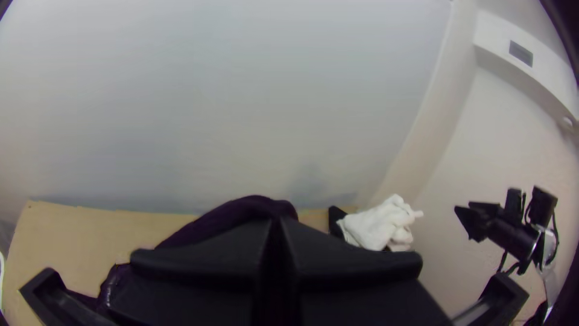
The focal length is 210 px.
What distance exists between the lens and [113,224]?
1.238 ft

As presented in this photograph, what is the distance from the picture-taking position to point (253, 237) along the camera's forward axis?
6.4 cm

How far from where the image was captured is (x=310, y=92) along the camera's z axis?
52.2 centimetres

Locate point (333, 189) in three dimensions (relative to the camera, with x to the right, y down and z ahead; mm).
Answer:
(241, 94, 825)

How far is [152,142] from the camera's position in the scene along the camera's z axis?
0.41 metres

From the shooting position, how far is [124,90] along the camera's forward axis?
1.053 ft

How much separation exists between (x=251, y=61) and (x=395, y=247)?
698 millimetres

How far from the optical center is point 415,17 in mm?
499

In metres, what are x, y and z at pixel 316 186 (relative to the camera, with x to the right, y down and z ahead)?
(0.156, 0.074, 0.760)

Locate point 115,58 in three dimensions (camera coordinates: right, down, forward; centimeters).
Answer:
(-31.2, -21.2, 27.4)

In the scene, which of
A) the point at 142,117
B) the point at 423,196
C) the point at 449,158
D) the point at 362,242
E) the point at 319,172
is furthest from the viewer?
the point at 423,196

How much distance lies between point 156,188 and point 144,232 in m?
0.12

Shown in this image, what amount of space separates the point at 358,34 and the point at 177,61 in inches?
18.90

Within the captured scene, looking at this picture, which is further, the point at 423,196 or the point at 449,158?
the point at 423,196

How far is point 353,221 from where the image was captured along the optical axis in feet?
1.95

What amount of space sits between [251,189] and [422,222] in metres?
1.76

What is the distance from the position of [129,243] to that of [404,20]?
1.05 meters

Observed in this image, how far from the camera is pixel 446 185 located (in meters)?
1.35

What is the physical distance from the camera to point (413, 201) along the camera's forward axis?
1.60m

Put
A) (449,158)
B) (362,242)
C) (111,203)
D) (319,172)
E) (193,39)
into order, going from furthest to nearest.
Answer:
(449,158) > (319,172) > (362,242) > (111,203) > (193,39)

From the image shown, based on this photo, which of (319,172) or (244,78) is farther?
(319,172)

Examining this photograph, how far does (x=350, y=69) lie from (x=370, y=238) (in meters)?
0.49

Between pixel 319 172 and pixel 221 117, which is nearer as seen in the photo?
pixel 221 117
